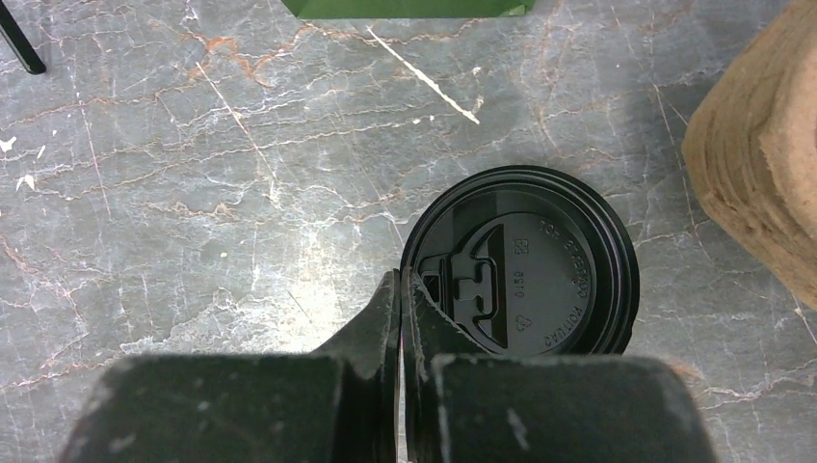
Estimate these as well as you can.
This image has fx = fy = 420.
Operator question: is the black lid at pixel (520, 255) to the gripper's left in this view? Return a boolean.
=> False
